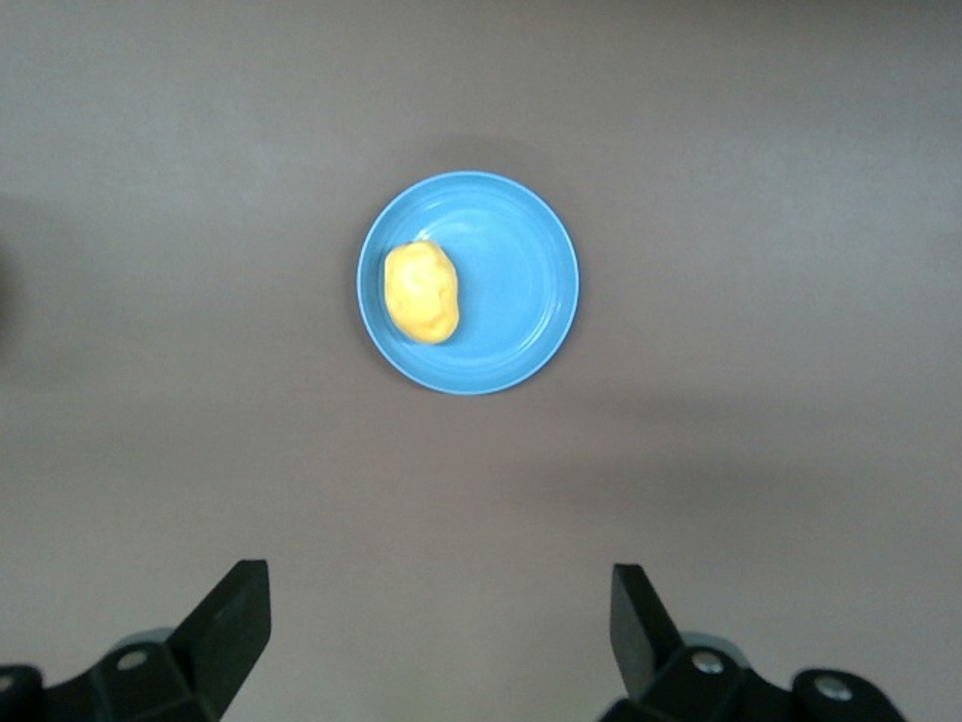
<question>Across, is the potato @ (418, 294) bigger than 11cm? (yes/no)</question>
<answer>no</answer>
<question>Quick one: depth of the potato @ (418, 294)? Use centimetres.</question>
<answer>approx. 49.1cm</answer>
